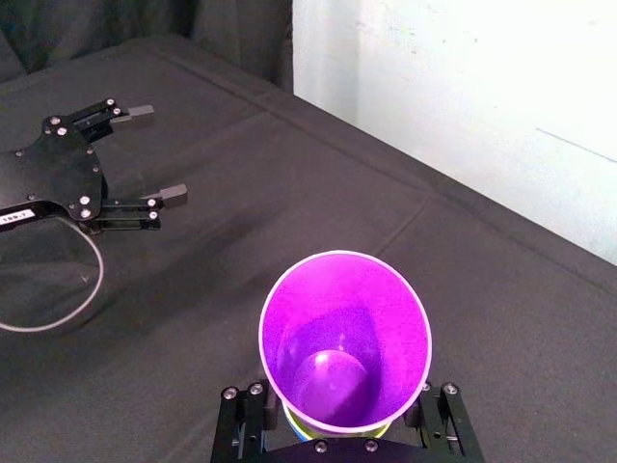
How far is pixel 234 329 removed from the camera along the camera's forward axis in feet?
1.06

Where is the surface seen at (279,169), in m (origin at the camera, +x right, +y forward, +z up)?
(-0.040, 0.455, 0.082)

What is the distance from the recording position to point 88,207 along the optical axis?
0.842ft

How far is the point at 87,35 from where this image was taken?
617mm

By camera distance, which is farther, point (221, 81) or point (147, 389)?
point (221, 81)

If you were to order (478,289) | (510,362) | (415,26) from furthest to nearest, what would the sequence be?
1. (415,26)
2. (478,289)
3. (510,362)

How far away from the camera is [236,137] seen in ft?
1.62

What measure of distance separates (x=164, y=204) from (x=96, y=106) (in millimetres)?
98

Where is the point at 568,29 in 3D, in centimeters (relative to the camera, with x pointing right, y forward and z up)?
(34.3, 50.4, 27.9)

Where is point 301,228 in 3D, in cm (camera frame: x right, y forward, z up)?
(-1.2, 39.7, 1.0)

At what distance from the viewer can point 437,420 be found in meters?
0.14

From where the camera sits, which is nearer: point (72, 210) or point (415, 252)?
point (72, 210)

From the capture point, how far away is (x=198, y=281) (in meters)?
0.35

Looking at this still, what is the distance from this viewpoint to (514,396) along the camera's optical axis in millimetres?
291

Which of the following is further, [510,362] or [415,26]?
[415,26]

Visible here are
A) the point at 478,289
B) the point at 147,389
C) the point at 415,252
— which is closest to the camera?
the point at 147,389

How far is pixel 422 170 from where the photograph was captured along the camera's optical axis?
0.46 metres

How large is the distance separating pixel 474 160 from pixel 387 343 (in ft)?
2.09

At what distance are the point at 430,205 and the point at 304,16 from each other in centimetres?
61.1

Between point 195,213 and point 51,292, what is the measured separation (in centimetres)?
14.9

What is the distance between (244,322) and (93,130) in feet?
0.64

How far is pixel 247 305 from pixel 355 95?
2.098ft

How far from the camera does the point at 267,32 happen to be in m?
0.70
